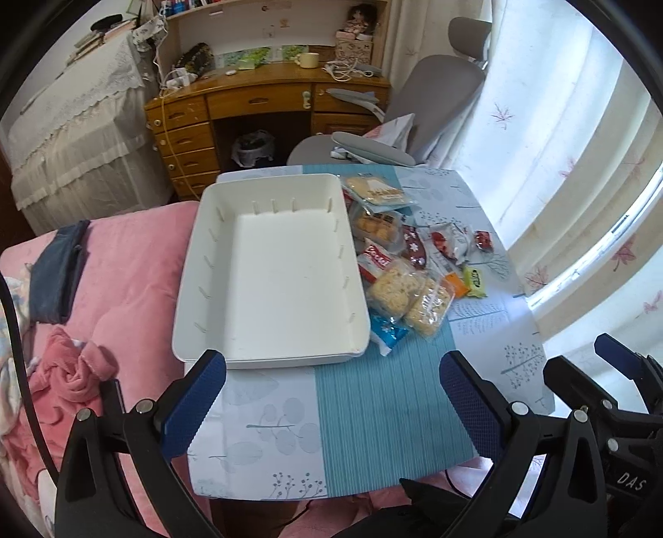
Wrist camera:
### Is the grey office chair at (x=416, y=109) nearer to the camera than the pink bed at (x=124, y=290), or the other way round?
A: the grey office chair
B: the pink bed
B

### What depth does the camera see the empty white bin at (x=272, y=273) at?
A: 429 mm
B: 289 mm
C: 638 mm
A

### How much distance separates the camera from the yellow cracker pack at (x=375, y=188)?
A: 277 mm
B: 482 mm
B

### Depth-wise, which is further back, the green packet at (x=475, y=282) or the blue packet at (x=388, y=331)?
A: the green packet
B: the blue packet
A

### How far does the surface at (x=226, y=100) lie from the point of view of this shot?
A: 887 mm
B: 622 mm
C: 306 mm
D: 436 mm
A

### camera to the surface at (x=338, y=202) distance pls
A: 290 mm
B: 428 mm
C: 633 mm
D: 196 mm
B

